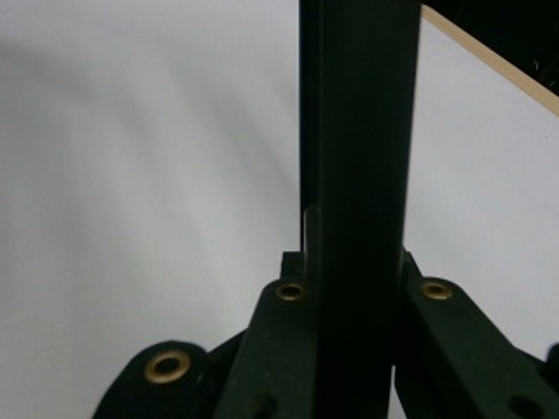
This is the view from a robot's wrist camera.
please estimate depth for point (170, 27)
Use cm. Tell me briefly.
Along the camera's viewing axis, point (170, 27) is 36.9 centimetres out.
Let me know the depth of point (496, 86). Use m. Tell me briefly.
The camera sees point (496, 86) at a depth of 0.394 metres.
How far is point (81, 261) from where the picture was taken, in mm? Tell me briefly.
The range from the camera to point (81, 261) is 192 millimetres.
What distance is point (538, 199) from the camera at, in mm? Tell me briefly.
In camera coordinates, point (538, 199) has a depth of 272 millimetres.
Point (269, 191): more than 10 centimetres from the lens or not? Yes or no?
Yes.
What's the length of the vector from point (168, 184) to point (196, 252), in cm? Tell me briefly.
The vector from point (168, 184) to point (196, 252) has a length of 5.3 centimetres.
